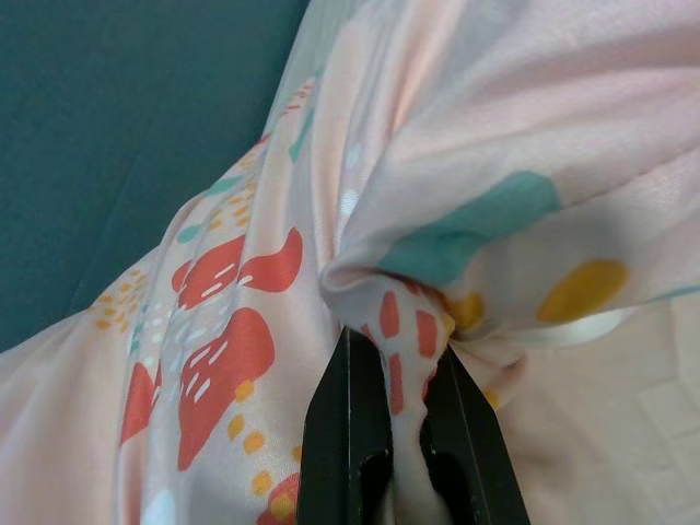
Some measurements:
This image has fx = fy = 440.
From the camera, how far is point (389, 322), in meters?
0.072 m
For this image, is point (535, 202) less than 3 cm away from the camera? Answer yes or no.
No
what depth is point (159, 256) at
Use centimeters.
20.2 cm
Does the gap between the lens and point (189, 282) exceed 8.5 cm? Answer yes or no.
Yes
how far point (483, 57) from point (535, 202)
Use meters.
0.030 m
